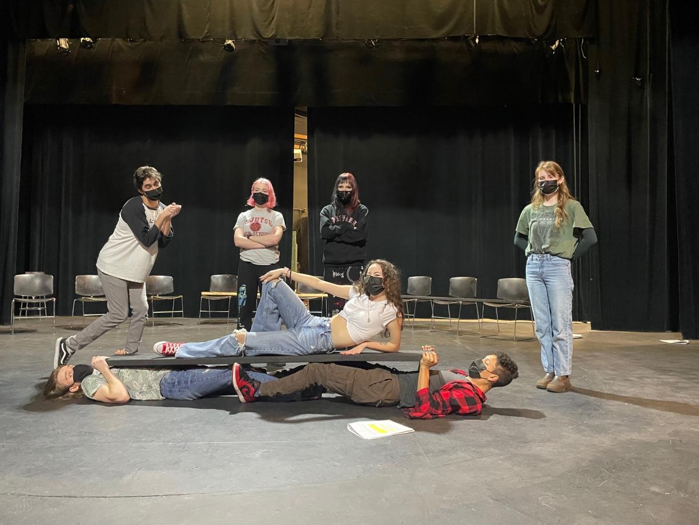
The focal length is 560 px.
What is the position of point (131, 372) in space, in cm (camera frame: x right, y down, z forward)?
(-127, 64, 328)

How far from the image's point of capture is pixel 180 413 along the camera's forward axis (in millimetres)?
3045

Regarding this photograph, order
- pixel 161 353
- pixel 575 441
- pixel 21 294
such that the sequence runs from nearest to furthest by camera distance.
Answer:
pixel 575 441 < pixel 161 353 < pixel 21 294

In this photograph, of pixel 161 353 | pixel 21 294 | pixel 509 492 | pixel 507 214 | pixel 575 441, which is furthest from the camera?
pixel 507 214

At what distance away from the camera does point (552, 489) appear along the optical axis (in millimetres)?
2027

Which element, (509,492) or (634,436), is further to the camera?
(634,436)

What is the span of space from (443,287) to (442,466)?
7.06 meters

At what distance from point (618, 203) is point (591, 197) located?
13.5 inches

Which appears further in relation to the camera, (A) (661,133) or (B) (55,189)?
(B) (55,189)

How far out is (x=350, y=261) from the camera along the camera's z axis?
165 inches

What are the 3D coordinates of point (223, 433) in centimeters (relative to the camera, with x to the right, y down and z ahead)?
(-60, 81, 269)

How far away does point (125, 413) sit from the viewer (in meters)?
3.04

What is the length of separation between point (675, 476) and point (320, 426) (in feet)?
5.09

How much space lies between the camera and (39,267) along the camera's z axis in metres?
9.18

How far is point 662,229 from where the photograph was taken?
719cm

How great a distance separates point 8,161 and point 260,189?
5443mm

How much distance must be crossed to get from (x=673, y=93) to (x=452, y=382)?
18.1ft

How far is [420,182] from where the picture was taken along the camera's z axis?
9.29 m

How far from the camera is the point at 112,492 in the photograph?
6.44 feet

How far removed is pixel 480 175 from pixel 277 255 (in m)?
5.94

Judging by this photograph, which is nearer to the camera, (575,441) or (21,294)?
(575,441)

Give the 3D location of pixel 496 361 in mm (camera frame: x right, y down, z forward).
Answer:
(820, 549, 3133)

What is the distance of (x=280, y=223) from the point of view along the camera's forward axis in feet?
13.6
